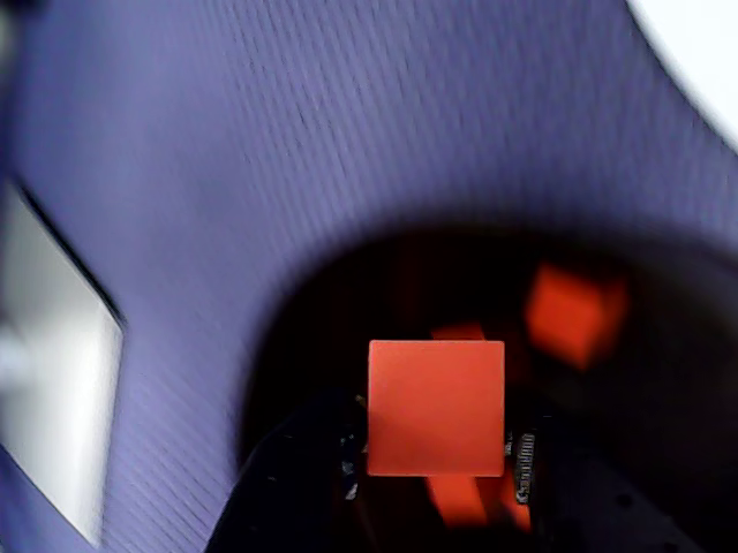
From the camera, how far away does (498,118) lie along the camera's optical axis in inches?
7.21

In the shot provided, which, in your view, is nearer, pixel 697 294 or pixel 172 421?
pixel 697 294

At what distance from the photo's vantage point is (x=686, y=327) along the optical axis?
165mm

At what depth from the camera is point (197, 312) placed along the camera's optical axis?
0.24 m

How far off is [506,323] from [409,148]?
63mm

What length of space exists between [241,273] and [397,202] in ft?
0.24

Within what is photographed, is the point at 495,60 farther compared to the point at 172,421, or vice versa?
the point at 172,421

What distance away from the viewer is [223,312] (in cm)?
24.2

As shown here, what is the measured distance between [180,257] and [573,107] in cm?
16.6

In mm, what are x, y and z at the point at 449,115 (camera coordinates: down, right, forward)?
(-48, 10, 191)

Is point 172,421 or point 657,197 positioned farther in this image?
point 172,421

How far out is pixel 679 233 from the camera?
162mm

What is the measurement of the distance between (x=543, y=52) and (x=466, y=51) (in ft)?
0.08

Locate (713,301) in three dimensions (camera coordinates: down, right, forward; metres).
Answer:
(0.008, 0.084, 0.160)

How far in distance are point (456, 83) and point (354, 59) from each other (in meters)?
0.04

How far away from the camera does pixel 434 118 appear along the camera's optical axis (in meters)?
0.19

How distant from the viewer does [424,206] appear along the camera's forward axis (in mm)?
200

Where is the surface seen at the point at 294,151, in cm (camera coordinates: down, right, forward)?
(-4.3, -4.2, 21.7)

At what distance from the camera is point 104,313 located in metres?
0.27

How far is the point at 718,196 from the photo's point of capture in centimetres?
15.4

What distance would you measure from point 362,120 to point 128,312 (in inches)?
5.73
